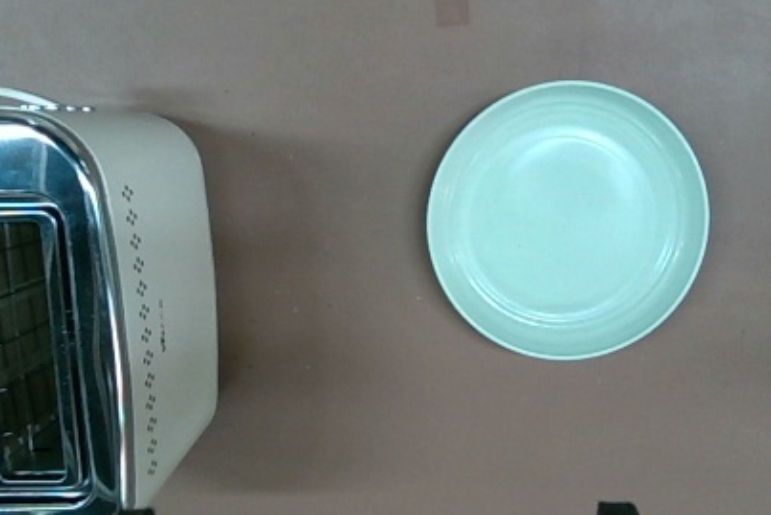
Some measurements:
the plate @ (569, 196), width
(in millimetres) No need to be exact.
About 200 millimetres, judging by the image.
